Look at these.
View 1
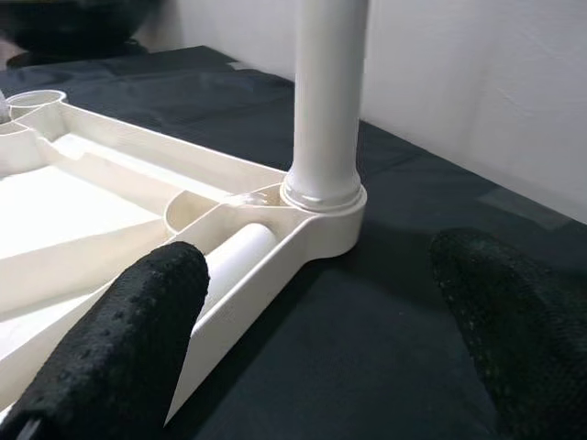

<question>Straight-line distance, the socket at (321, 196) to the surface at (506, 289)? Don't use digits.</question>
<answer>Seventeen centimetres.</answer>
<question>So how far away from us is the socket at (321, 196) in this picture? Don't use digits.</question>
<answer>Twenty-four centimetres.</answer>
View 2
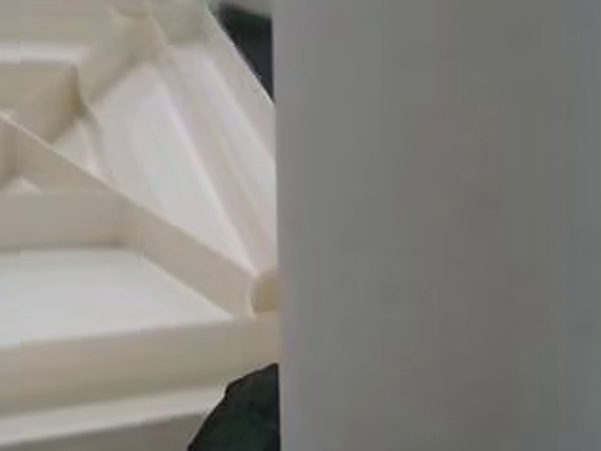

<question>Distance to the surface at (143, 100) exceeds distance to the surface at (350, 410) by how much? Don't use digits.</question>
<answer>Forty-two centimetres.</answer>
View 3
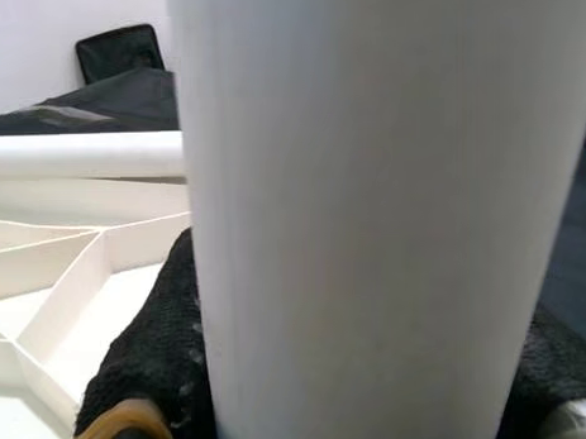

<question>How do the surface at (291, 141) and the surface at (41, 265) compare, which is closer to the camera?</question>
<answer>The surface at (291, 141).</answer>
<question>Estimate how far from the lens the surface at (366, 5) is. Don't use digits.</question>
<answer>Four centimetres.</answer>
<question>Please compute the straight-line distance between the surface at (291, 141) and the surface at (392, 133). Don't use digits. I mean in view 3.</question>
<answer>One centimetre.</answer>
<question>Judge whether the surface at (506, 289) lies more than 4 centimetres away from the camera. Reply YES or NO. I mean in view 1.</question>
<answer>YES.</answer>
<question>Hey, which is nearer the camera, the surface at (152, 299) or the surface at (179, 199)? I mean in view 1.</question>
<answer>The surface at (152, 299).</answer>
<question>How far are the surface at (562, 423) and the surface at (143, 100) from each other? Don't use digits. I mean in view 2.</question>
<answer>Forty-four centimetres.</answer>
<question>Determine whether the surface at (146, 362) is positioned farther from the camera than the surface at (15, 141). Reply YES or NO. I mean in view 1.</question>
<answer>NO.</answer>
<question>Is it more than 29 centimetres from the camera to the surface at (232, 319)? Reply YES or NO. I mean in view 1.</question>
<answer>NO.</answer>
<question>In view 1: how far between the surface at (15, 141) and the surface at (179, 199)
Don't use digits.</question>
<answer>Twenty-three centimetres.</answer>
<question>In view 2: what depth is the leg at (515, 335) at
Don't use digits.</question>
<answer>Five centimetres.</answer>
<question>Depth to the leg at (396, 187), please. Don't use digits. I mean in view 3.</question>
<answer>Five centimetres.</answer>
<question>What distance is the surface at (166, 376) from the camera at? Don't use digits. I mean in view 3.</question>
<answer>Six centimetres.</answer>
